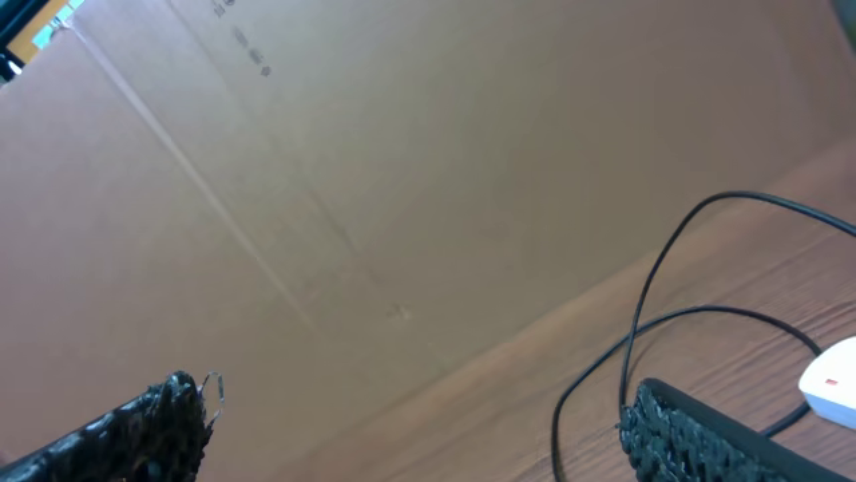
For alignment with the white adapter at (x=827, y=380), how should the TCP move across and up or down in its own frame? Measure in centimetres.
right 25.7 centimetres, down 12.6 centimetres
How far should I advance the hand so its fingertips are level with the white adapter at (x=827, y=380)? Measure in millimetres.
143 millimetres
